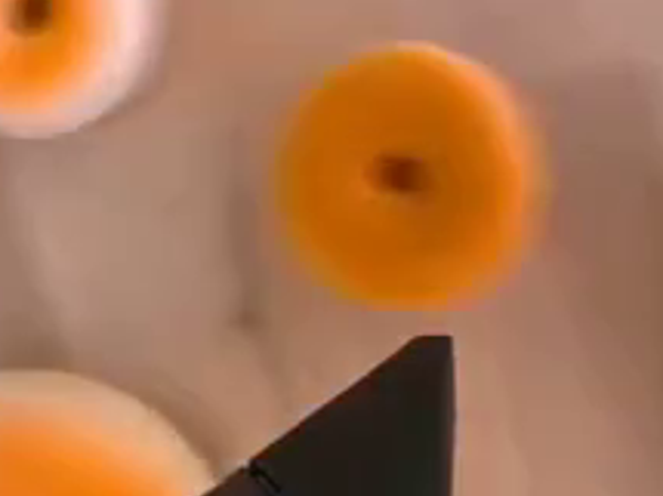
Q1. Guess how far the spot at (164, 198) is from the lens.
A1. 21.0 centimetres

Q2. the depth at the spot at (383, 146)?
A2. 18.1 centimetres

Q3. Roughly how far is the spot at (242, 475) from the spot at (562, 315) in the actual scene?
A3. 12.5 centimetres

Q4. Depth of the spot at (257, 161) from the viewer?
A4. 20.4 centimetres

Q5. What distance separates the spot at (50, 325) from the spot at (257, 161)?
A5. 5.5 centimetres

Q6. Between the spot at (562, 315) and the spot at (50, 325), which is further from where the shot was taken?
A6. the spot at (50, 325)

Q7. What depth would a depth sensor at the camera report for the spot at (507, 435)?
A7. 19.5 centimetres

